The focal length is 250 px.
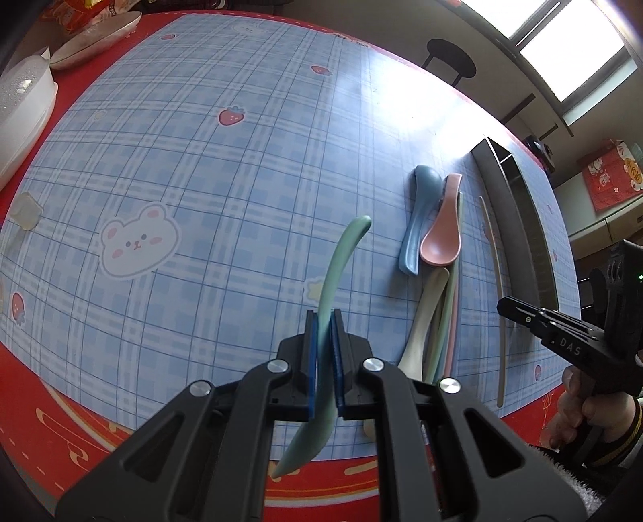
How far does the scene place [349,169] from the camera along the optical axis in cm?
21.8

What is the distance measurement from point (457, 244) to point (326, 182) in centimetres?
13.0

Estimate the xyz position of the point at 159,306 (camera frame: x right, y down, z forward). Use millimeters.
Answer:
(-106, 32, 135)

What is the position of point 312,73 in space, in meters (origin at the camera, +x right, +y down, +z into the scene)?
(-0.011, -0.243, 0.259)

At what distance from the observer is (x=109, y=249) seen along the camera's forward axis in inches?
5.15

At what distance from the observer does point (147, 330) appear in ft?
0.42

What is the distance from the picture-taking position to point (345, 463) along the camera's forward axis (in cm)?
13.6

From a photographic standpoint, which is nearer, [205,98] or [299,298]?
[299,298]

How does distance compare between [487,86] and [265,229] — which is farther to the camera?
[487,86]

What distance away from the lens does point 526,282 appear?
0.748ft

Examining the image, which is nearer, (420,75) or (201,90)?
(201,90)

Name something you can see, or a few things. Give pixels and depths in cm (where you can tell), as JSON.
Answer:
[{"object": "white lidded container", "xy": [20, 117]}, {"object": "black stool", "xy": [449, 60]}, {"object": "mint green spoon", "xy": [342, 257], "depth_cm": 13.3}, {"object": "white dish", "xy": [96, 40]}]

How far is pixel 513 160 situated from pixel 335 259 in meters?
0.41

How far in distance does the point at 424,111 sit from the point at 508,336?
34.5 cm

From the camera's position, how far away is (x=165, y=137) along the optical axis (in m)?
0.17

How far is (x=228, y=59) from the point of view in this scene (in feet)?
0.74

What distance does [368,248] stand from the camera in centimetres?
19.8

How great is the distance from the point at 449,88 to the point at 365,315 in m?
0.55
